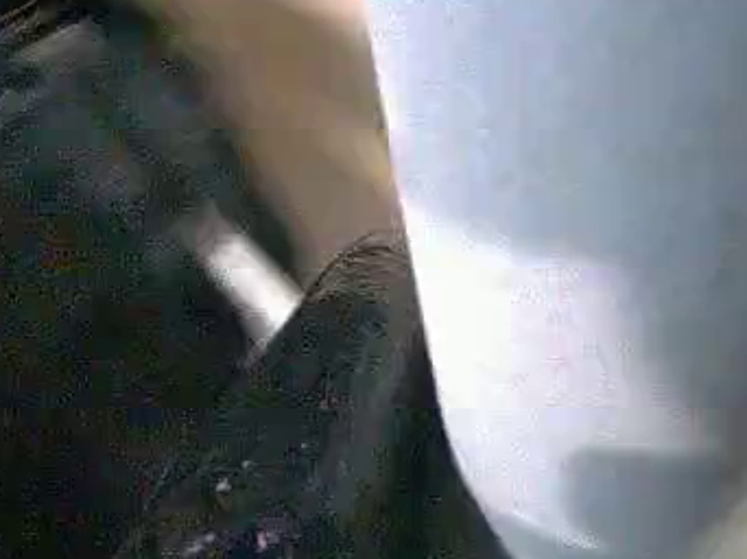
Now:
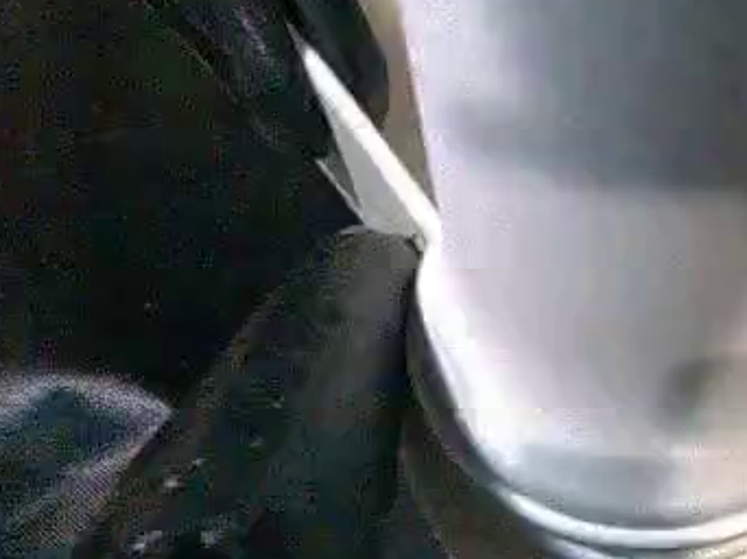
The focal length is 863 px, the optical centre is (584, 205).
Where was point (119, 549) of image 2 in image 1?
on the gripper
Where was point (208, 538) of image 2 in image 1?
on the gripper
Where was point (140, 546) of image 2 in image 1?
on the gripper
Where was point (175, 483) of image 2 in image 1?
on the gripper
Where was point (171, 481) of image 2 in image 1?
on the gripper
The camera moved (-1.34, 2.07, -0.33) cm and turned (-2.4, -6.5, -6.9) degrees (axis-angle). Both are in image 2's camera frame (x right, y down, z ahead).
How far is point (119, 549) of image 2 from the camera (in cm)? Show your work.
Same point in image 1: it moves with the camera, so can't triangulate
Estimated depth ≈ 5.7 cm
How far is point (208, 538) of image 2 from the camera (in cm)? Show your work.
Same point in image 1: it moves with the camera, so can't triangulate
Estimated depth ≈ 5.8 cm
